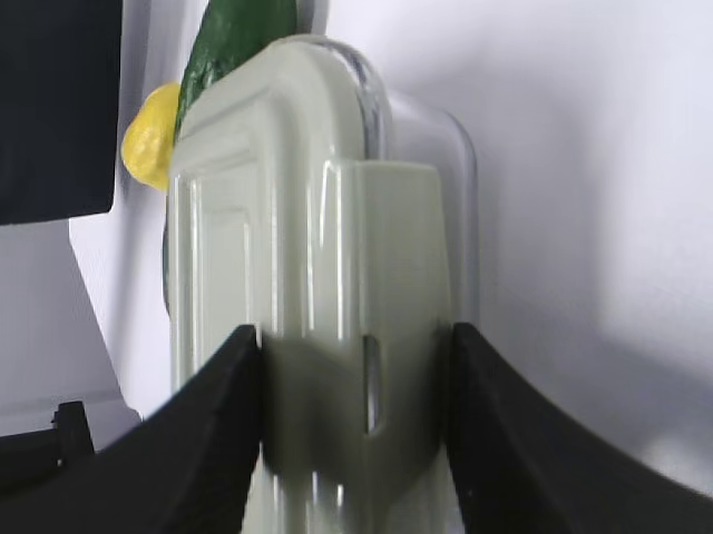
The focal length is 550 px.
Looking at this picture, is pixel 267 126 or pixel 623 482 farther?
pixel 267 126

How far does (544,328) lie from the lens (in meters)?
0.132

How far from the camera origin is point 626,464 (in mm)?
69

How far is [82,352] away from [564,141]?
1067 mm

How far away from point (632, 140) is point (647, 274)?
2.8cm

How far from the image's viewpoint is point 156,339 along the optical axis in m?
0.405

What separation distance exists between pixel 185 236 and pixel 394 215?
8.3 centimetres

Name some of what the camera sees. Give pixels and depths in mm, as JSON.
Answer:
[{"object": "lunch box", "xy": [324, 279], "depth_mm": 97}]

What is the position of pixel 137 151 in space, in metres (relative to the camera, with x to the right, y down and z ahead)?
(-0.116, -0.050, 0.288)

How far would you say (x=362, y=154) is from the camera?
0.097m

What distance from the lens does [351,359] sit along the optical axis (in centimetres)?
9.3

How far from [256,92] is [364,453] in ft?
0.259

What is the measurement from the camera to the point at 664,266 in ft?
0.357

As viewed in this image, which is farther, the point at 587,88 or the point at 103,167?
the point at 103,167

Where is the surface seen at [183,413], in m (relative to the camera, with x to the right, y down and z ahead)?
(-0.026, 0.025, 0.082)

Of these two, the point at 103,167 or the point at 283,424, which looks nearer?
the point at 283,424

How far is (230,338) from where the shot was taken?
0.353 ft

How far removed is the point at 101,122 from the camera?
1.280ft
